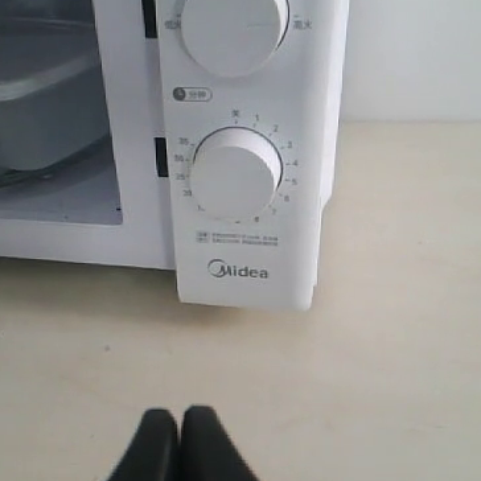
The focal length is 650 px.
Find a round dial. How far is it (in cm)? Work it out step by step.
Pixel: (233, 29)
Endpoints: (183, 34), (284, 34)
Span in the image = 284 - 183 = 101 px
Physical span: about 4.5 cm
Distance = focal length * physical span / span in the image = 650 * 4.5 / 101 = 29.0 cm
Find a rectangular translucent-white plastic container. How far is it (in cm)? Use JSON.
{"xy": [4, 93], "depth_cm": 41.3}
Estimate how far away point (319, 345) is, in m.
0.389
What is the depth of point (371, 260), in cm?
45.7
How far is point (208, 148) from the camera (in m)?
0.321
